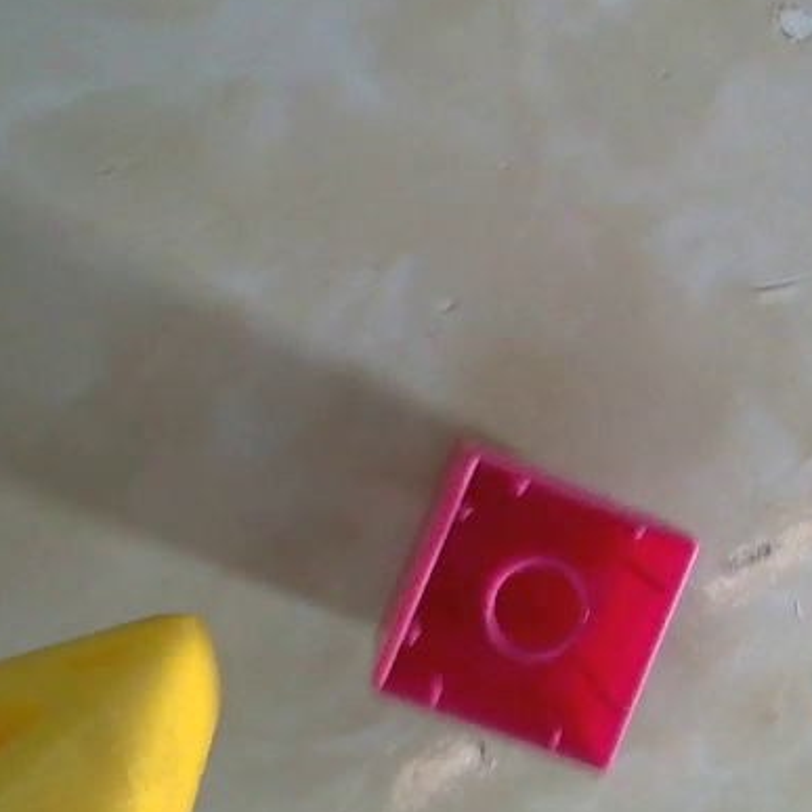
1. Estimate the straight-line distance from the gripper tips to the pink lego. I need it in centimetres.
1.1 cm
